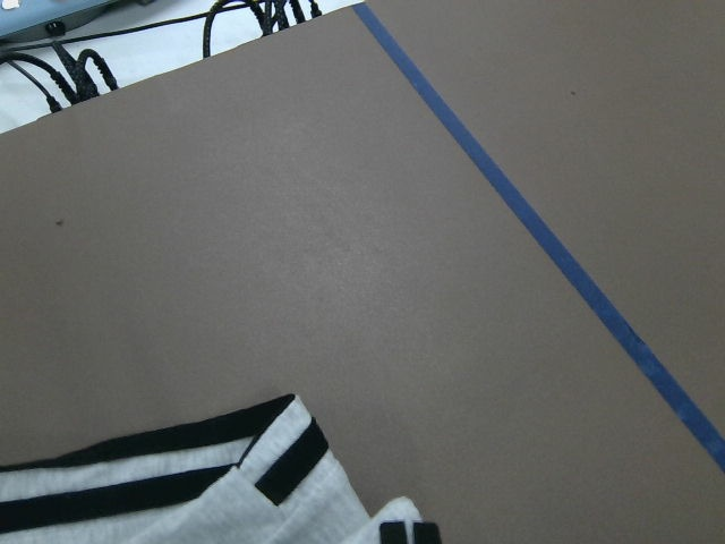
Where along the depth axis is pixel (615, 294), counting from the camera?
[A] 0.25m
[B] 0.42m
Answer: A
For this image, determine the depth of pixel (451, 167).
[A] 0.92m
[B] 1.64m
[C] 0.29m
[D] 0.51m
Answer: C
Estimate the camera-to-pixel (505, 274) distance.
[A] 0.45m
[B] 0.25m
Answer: B
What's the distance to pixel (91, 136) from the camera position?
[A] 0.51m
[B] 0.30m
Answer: B
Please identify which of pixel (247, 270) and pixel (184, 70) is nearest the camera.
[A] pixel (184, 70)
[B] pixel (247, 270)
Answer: B
